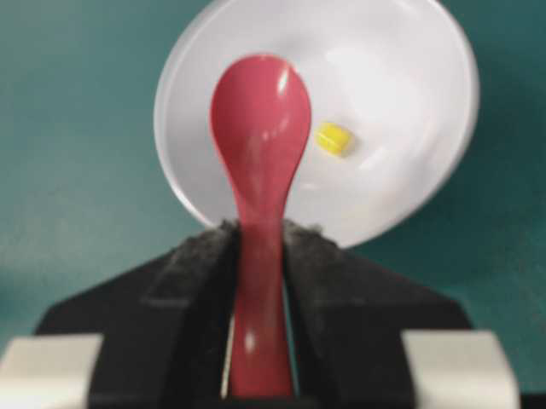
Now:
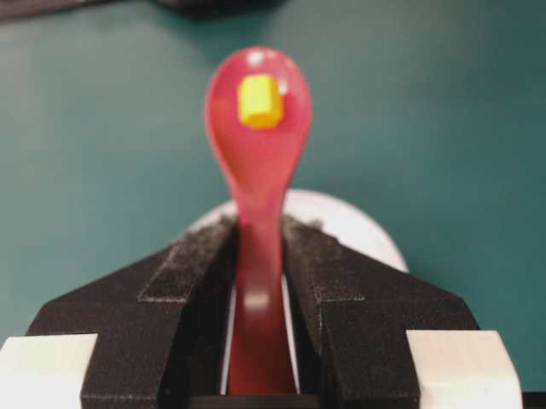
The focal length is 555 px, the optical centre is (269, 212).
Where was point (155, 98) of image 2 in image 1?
out of view
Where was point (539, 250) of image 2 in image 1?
out of view
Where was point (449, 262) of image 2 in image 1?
[523, 30]
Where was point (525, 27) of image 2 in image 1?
out of view
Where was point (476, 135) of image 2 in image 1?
out of view
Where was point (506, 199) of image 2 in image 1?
out of view
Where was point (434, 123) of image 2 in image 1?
out of view
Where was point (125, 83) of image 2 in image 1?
out of view
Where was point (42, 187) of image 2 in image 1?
out of view
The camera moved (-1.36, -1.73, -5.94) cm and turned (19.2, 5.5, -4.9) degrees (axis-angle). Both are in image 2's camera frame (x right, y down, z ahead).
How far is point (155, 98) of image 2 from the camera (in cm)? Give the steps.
Same point in image 1: out of view, so can't triangulate
Depth by eye ≈ 53.4 cm
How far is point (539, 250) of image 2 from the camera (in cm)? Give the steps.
Same point in image 1: out of view, so can't triangulate
Depth by eye ≈ 39.8 cm
